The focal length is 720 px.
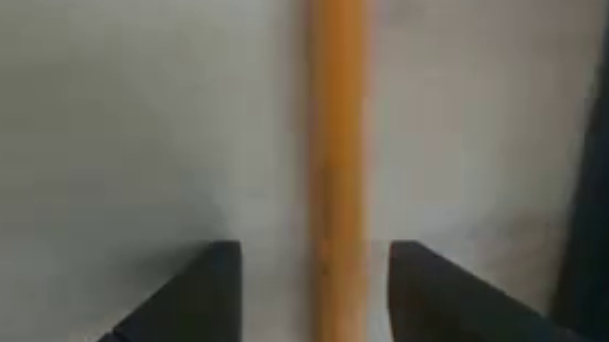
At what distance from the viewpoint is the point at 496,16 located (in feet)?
0.422

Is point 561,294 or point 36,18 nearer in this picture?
point 36,18

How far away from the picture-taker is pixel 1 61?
3.38 inches

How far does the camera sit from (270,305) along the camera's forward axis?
4.88 inches

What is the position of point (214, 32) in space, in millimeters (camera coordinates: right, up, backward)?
(-13, 20, -101)

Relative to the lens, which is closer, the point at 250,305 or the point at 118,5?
the point at 118,5

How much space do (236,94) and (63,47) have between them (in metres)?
0.027

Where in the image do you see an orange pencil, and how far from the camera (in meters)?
[332,32], 0.109 meters

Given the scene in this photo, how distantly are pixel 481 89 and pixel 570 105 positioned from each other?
0.026m

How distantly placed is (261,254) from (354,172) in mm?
20

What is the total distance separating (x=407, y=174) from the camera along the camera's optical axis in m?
0.130

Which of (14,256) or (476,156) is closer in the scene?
(14,256)

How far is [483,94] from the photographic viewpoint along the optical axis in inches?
5.28

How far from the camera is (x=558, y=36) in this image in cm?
13.9

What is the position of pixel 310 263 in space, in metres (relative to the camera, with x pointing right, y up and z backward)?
(0.001, -0.016, -0.126)

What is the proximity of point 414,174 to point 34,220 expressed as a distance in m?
0.067

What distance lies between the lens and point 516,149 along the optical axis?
0.145 meters

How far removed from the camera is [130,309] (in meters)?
0.109
